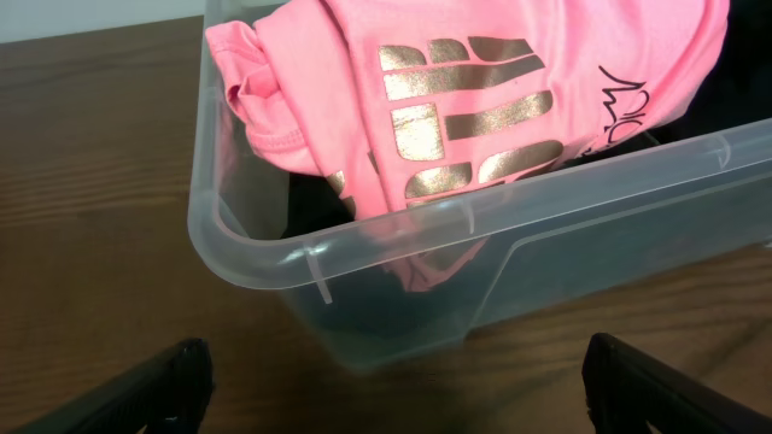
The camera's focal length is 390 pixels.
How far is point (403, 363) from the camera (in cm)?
21.0
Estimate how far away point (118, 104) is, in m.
0.392
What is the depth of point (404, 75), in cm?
13.6
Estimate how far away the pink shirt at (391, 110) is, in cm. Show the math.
Actual size ≈ 17.6 cm
Edges: (232, 110), (685, 110)
Size in the image = 685 - 232 = 453 px
Depth = focal length * actual size / size in the image = 390 * 17.6 / 453 = 15.2 cm
